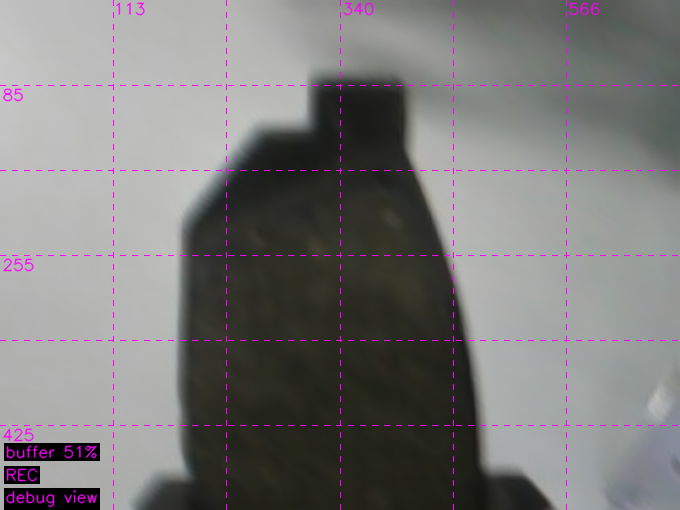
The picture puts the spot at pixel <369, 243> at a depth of 0.1 meters.
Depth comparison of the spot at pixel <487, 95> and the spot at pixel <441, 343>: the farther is the spot at pixel <487, 95>.
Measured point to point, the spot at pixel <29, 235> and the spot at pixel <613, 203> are 0.7 meters apart.
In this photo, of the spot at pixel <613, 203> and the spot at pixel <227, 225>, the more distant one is the spot at pixel <613, 203>.
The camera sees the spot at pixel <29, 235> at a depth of 1.3 meters.
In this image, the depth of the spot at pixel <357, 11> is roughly 1.4 meters.
